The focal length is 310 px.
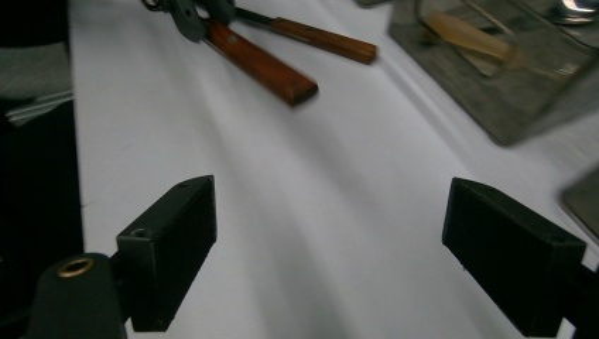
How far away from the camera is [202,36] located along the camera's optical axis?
167 millimetres

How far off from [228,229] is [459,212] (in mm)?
125

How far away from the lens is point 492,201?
0.08 m

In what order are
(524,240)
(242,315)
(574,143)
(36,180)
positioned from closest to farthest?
(524,240) → (242,315) → (574,143) → (36,180)

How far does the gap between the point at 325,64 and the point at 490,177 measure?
0.15 meters

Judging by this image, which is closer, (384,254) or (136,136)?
(384,254)

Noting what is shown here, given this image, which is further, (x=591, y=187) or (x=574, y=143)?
(x=574, y=143)

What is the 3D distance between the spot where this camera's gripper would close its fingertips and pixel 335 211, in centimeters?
7.2

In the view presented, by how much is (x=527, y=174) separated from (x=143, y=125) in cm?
26.0

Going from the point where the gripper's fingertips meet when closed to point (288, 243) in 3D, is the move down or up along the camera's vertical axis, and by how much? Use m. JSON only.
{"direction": "down", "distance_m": 0.033}

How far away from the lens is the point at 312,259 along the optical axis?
0.17 m

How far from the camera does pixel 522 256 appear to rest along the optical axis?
69mm

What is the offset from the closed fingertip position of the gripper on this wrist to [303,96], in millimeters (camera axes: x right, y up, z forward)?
(-7, 40, 20)

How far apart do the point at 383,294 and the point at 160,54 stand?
25.2cm

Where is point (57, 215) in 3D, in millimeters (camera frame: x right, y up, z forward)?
(-187, -35, 235)

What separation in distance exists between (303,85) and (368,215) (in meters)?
0.09

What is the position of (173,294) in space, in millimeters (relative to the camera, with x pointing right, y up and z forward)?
(-29, -29, 71)

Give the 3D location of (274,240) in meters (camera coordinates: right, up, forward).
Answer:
(-0.013, -0.040, 0.172)

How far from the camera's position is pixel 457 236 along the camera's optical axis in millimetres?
92

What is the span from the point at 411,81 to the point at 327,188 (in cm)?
11.8

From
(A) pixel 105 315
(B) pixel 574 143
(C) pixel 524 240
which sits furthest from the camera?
(B) pixel 574 143

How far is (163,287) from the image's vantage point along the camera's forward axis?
6.6cm

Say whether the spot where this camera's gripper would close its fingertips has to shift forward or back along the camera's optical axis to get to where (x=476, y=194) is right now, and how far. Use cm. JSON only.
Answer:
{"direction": "back", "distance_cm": 2.8}

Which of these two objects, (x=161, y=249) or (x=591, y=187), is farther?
(x=591, y=187)

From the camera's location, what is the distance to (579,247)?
0.201 ft

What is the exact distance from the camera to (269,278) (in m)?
0.16

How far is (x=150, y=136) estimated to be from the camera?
21.4 cm
